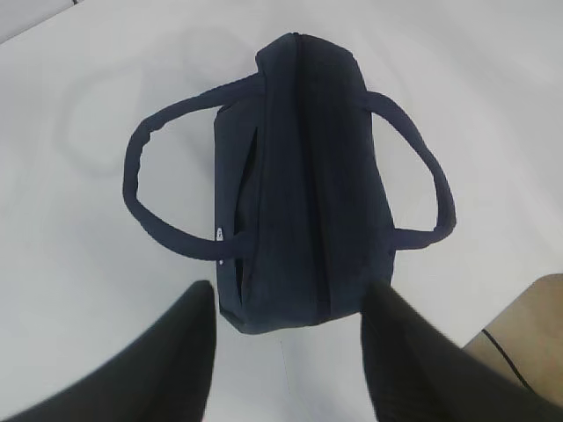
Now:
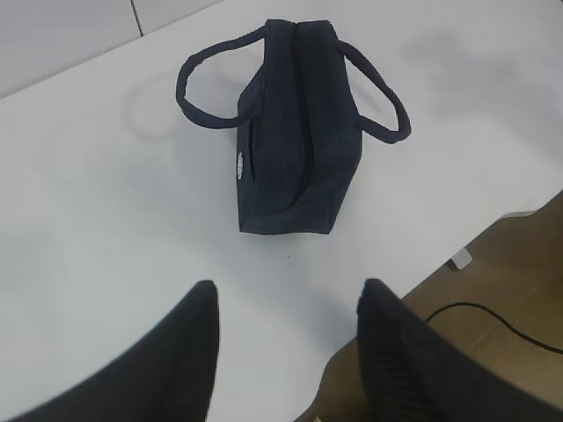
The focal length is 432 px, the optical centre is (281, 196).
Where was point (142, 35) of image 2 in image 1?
[74, 3]
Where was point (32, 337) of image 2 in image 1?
out of view
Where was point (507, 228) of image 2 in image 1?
hidden
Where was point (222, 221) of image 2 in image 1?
hidden
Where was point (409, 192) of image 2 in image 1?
[424, 247]
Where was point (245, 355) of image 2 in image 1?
out of view
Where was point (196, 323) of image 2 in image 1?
on the gripper
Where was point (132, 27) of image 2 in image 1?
out of view
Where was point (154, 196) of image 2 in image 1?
[105, 259]
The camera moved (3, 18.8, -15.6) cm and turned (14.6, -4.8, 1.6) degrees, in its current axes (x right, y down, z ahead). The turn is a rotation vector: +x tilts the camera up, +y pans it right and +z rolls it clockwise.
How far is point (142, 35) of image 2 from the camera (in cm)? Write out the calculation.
Match in image 1: (74, 3)
Lens distortion: small
Corrected for the turn = (74, 3) rotated by (-14.6, 4.8, -1.6) degrees = (127, 133)
Disparity in y = 133 - 35 = 98 px
Pixels from centre = 133 - 196 = -63 px
Depth = (focal length * move down - pixels from centre * move ahead) / disparity = (432 * 18.8 - (-63) * (-15.6)) / 98 = (8121.6 - 982.8) / 98 = 7138.8 / 98 = 72.8 cm
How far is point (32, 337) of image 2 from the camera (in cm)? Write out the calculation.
Match in image 1: out of view, so can't triangulate
Depth ~ 50.8 cm
